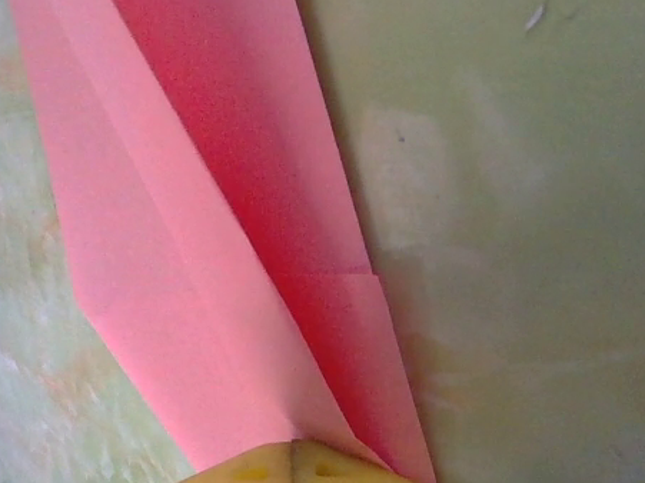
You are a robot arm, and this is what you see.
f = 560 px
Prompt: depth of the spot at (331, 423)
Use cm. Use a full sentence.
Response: The camera sees the spot at (331, 423) at a depth of 8.3 cm.

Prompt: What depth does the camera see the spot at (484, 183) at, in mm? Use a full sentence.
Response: The distance from the camera to the spot at (484, 183) is 62 mm.

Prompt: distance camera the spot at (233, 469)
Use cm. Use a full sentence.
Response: The estimated depth of the spot at (233, 469) from the camera is 7.9 cm.

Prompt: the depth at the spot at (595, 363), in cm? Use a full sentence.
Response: Relative to the camera, the spot at (595, 363) sits at a depth of 5.8 cm.

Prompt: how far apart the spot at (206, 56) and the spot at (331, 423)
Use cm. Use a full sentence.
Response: The straight-line distance between the spot at (206, 56) and the spot at (331, 423) is 5.9 cm.

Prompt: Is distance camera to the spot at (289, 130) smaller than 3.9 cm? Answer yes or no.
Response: no

